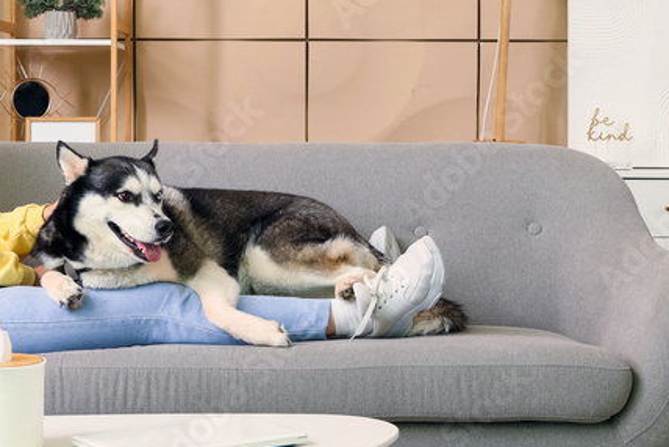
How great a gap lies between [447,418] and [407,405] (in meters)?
0.09

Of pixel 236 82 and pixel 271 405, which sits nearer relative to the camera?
pixel 271 405

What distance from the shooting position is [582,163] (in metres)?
2.80

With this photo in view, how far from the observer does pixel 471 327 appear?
8.44 feet

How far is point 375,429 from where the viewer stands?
1704 mm

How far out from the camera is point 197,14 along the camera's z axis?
3956 mm

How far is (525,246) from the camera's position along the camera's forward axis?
2748 millimetres

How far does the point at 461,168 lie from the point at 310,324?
2.40 ft

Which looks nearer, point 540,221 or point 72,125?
point 540,221

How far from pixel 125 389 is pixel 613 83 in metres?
2.43

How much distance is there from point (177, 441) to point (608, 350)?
3.60 feet

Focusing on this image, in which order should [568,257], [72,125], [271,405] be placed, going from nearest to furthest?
[271,405], [568,257], [72,125]

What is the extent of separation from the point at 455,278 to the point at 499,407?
0.62m

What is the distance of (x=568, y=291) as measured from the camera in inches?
104

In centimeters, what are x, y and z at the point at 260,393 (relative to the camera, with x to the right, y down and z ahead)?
(-14, 32, 212)

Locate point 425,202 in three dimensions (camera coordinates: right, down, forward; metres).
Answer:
(0.23, -0.05, 2.78)

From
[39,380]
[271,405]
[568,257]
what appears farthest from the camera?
[568,257]

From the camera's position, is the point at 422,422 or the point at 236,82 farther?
the point at 236,82

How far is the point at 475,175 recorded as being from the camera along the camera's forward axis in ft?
9.21

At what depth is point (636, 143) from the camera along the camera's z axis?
3.95 metres

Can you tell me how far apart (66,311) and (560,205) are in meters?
1.22

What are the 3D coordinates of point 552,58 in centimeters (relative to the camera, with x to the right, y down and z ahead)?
(78, -59, 401)

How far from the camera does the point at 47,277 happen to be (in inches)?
87.5
